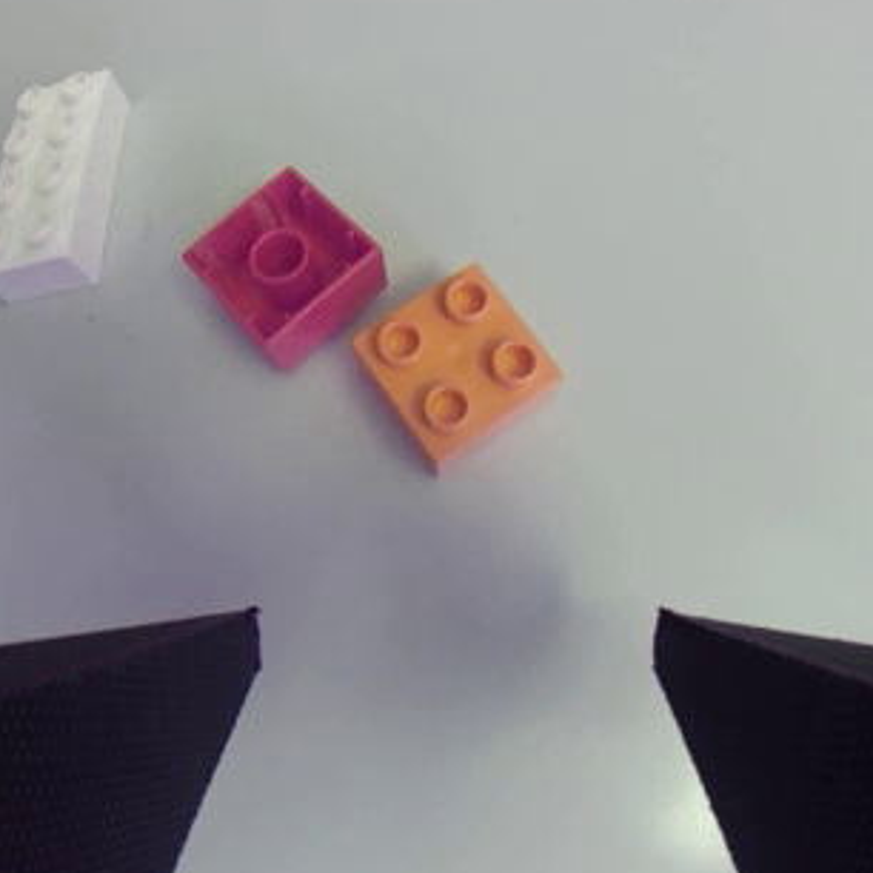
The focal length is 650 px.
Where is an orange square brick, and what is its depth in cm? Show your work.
Pixel: (455, 360)
Edges: (391, 406), (518, 319)
Size in the image = √((518 − 391)² + (406 − 319)²) = 154 px
True size ≈ 3.1 cm
Distance from the camera = focal length × true size ÷ size in the image = 650 × 3.1 ÷ 154 = 13.1 cm
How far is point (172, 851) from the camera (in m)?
0.077
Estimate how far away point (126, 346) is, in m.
0.144
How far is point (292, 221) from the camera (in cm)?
13.5
